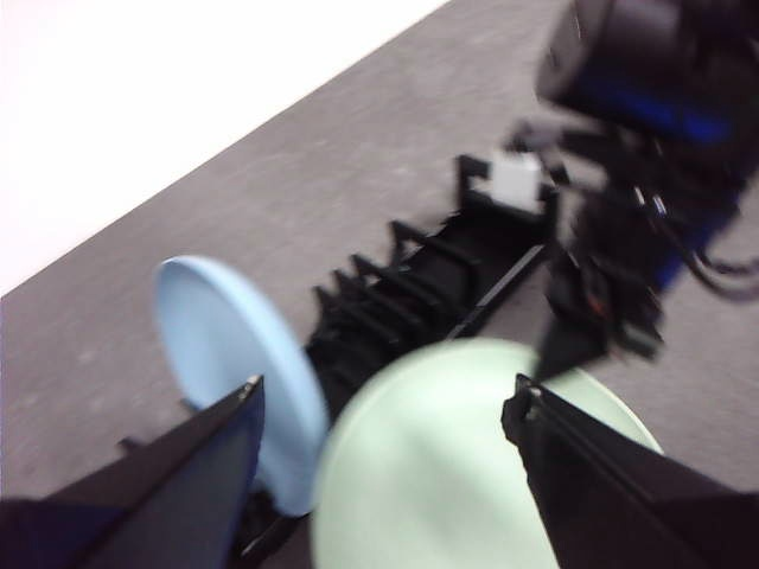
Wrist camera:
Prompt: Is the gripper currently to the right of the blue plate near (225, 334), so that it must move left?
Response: Yes.

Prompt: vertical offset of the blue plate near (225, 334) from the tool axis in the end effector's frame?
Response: Down by 0.112 m.

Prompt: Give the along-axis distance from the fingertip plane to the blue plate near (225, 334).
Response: 0.265 m.

